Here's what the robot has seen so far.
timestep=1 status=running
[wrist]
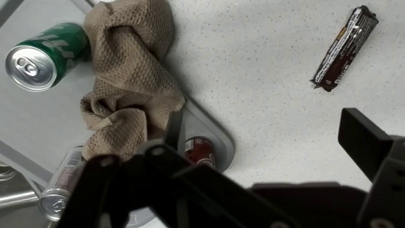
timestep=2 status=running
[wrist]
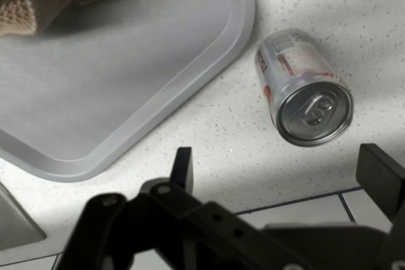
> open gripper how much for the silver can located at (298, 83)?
52 mm.
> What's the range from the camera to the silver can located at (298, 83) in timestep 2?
201 mm.
